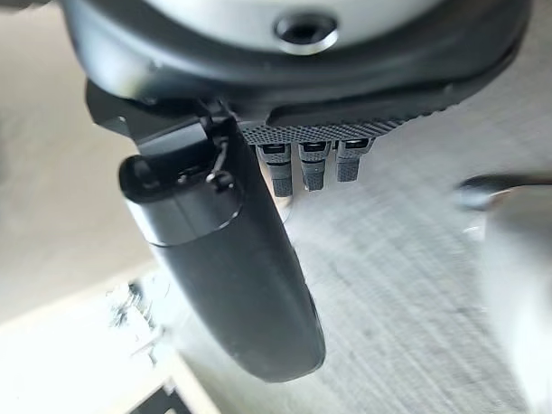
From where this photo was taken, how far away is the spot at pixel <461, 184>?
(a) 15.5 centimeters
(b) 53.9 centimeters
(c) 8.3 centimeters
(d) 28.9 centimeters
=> b
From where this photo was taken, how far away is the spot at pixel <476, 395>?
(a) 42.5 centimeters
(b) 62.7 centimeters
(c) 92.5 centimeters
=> b
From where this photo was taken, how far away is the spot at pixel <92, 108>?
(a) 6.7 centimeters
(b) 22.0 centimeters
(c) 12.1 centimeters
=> a
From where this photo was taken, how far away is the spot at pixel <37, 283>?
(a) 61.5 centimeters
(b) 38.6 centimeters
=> b
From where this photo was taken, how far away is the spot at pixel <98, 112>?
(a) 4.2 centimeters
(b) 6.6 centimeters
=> b
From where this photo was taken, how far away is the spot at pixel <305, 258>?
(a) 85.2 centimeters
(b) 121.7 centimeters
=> a
